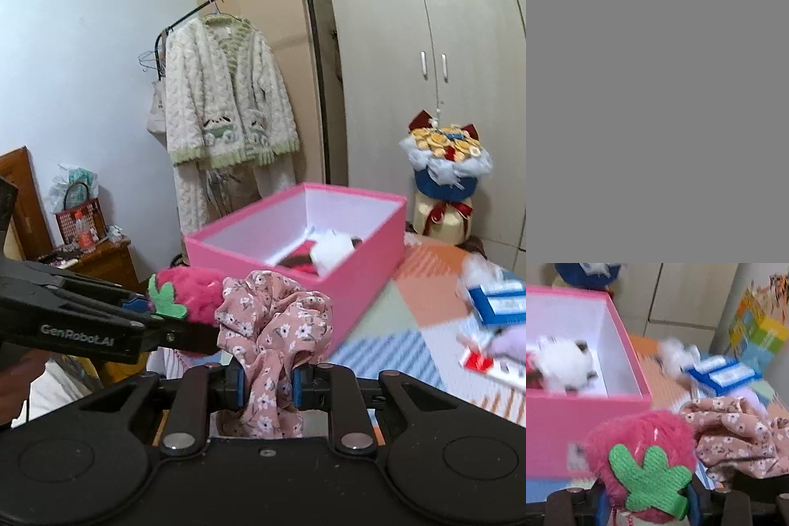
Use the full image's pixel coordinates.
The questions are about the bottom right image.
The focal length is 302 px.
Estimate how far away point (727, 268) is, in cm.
116.6
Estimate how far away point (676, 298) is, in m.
1.196
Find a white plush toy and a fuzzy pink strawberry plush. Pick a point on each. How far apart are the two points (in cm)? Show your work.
White plush toy: at (566, 368), depth ≈ 37.3 cm
Fuzzy pink strawberry plush: at (642, 453), depth ≈ 12.6 cm
Difference across the image ≈ 12.1 cm
Depth difference = 37.3 - 12.6 = 24.7 cm
Total distance = √(difference across the image² + depth difference²) = √(12.1² + 24.7²) = 27.5 cm
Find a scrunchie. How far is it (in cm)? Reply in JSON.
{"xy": [755, 440], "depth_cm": 15.2}
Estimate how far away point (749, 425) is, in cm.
15.3
